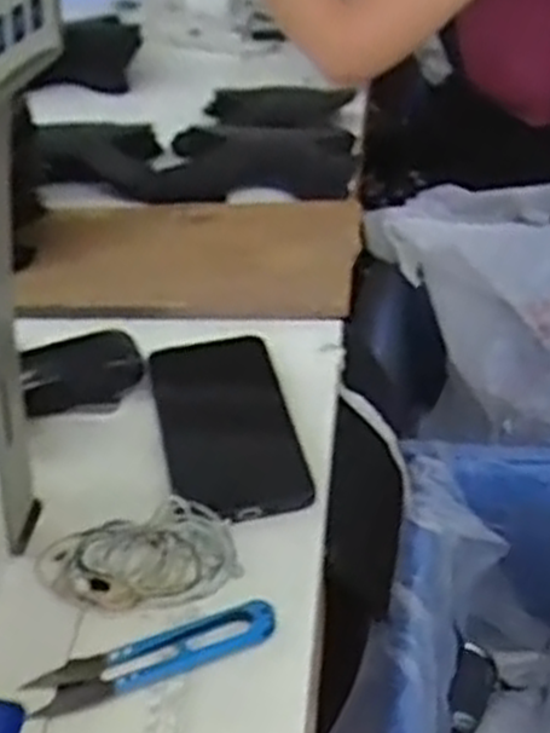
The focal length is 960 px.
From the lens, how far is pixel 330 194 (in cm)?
82.6

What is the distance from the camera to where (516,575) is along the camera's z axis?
858 millimetres

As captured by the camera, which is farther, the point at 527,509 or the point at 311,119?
the point at 311,119

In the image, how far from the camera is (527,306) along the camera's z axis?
2.885 ft

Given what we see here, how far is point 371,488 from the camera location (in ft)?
1.858

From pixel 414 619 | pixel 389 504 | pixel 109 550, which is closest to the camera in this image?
pixel 109 550

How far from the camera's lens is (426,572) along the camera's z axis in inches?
28.44

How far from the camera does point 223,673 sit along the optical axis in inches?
17.04

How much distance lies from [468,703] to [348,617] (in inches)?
17.53

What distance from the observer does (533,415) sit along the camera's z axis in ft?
2.808

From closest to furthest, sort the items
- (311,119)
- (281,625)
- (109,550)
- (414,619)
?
(281,625) → (109,550) → (414,619) → (311,119)

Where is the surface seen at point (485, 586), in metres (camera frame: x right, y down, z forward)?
(0.196, 0.205, 0.869)

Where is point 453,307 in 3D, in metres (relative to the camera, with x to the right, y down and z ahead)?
(0.175, -0.057, 0.937)

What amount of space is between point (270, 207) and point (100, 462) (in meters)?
0.325

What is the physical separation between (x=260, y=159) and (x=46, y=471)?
400mm

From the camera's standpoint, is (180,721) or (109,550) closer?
(180,721)

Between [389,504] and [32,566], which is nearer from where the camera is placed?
[32,566]

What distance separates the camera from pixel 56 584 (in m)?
0.483

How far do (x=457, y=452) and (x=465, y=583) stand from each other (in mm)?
119

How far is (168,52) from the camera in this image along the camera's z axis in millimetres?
1219

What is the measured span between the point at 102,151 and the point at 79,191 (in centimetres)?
3.9

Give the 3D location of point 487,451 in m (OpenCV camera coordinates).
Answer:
(0.186, 0.074, 0.827)

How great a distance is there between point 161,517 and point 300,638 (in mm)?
108
